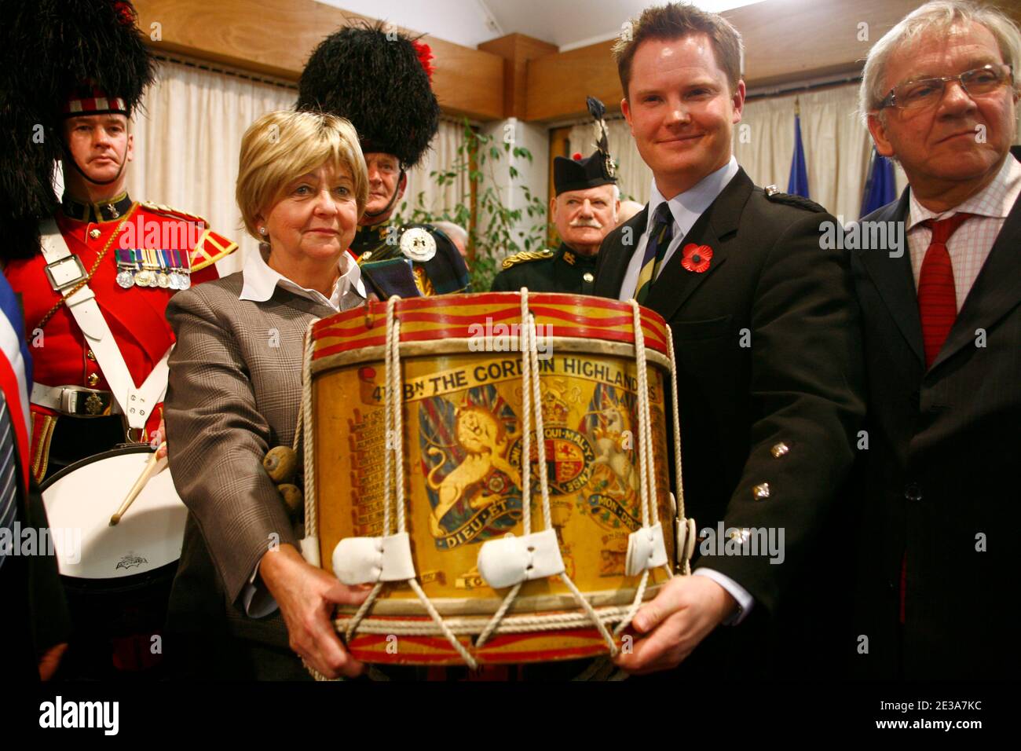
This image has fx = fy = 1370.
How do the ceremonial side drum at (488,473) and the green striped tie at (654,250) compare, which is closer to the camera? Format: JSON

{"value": "ceremonial side drum"}

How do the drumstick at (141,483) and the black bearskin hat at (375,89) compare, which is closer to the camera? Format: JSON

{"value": "drumstick"}

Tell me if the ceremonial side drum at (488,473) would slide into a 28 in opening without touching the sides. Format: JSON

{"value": true}

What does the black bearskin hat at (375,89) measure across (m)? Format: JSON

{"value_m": 0.305}

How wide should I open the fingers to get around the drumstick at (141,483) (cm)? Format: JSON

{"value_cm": 1.6}

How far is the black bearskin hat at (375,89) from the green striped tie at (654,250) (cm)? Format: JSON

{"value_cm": 121.2}

